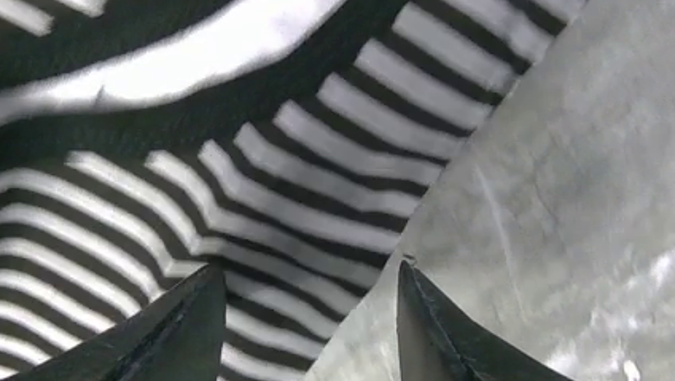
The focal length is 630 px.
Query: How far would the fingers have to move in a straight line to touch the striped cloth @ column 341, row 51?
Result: 54 mm in a straight line.
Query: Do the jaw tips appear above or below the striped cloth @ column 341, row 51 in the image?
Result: The jaw tips appear below the striped cloth @ column 341, row 51 in the image.
